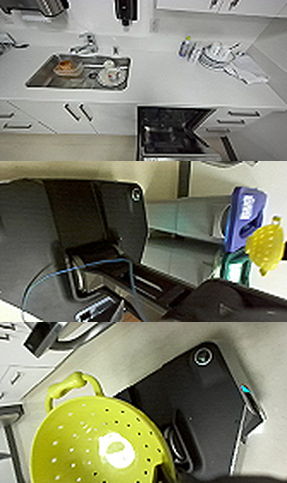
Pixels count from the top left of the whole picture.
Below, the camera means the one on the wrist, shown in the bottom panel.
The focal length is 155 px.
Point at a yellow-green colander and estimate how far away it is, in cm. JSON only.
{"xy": [96, 448], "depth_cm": 17.9}
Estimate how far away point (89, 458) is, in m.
0.175
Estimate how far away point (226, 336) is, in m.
0.714
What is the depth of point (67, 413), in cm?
16.3
